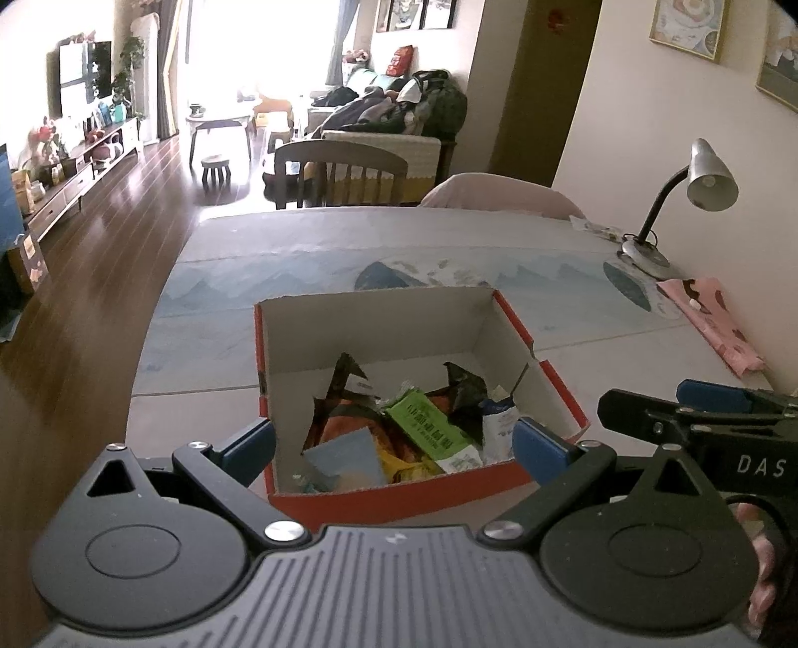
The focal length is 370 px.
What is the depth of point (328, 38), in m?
3.496
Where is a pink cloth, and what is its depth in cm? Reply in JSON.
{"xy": [483, 192], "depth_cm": 103.9}
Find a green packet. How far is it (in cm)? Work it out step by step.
Location: (414, 412)
Edges: (421, 450), (449, 422)
Apparent size = sqrt((449 - 421)^2 + (450 - 422)^2) = 40 px
Physical size: about 3.7 cm
Distance = focal length * physical size / apparent size = 370 * 3.7 / 40 = 34.2 cm
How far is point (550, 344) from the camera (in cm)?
54.6
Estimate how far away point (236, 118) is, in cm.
280.0
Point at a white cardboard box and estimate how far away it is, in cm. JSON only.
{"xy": [400, 334], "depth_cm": 44.2}
